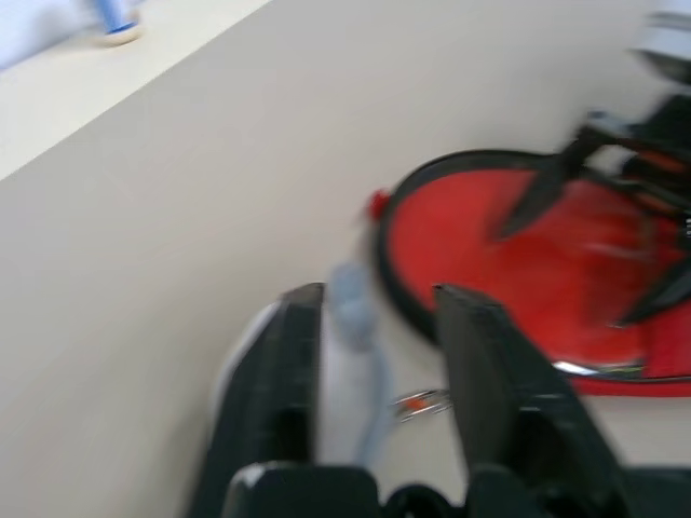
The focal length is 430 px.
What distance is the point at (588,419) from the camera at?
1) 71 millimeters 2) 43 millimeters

1

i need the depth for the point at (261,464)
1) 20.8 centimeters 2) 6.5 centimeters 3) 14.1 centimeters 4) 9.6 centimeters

2

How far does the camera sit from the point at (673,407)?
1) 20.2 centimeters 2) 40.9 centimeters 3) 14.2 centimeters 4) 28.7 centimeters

1

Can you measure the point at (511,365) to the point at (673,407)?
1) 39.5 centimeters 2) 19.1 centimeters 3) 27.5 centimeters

2

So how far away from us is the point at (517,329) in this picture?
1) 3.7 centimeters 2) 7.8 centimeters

2

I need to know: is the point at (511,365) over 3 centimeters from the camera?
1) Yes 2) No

1

